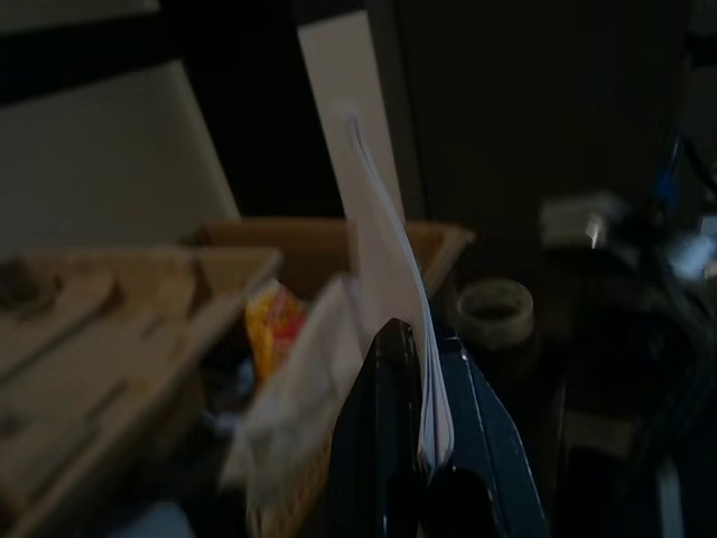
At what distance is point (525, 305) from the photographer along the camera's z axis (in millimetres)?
489

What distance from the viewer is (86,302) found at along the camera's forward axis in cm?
34.3

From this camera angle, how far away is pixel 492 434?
0.227 feet

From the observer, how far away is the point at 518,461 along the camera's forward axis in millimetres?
66

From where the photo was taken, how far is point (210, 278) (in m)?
0.330

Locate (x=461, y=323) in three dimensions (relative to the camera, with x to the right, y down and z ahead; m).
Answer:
(0.108, 0.060, 0.501)

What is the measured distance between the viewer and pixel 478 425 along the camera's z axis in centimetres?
7.0

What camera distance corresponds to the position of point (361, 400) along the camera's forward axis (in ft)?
0.252

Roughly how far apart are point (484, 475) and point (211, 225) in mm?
414

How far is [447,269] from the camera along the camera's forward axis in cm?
32.6

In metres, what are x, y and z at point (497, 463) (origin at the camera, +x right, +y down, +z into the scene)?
(0.020, 0.028, 0.066)

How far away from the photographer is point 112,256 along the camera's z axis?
344 millimetres

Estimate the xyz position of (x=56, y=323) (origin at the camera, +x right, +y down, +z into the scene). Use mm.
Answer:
(-217, 39, 323)

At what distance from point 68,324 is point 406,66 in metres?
0.802
